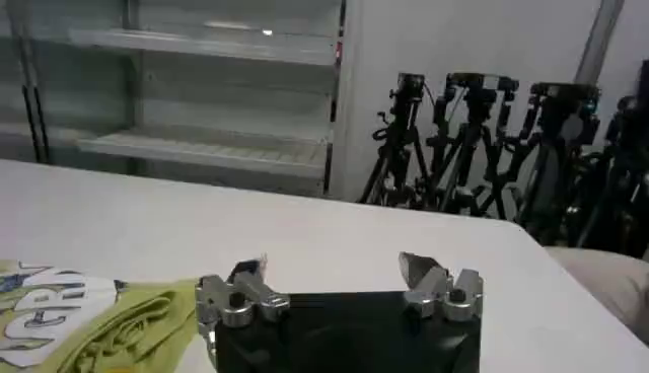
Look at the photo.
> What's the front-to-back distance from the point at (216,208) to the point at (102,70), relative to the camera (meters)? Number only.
0.70
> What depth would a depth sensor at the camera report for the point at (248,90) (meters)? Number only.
1.45
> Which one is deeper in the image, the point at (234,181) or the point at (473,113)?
point at (234,181)
